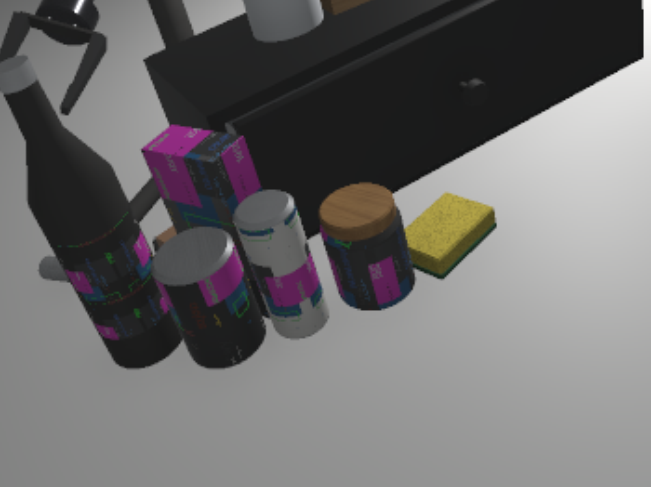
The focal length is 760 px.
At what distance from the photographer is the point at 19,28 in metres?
0.926

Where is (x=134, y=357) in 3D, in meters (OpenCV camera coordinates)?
(-0.176, 0.104, 0.705)

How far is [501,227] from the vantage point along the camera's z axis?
75.0 cm

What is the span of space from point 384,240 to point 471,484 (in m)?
0.201

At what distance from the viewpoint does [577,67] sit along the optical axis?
2.837 ft

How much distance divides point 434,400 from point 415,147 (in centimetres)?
29.2

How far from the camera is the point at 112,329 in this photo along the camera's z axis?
0.683 metres

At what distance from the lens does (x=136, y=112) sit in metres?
1.153

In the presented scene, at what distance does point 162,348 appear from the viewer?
2.331ft

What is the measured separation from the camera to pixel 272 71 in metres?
0.723

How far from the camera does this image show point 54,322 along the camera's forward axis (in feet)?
2.613

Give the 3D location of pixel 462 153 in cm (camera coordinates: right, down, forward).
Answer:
(15.1, -10.1, 85.6)

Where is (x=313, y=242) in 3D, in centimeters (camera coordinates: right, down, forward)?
(-1.3, -0.2, 80.0)

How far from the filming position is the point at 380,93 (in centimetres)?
74.9
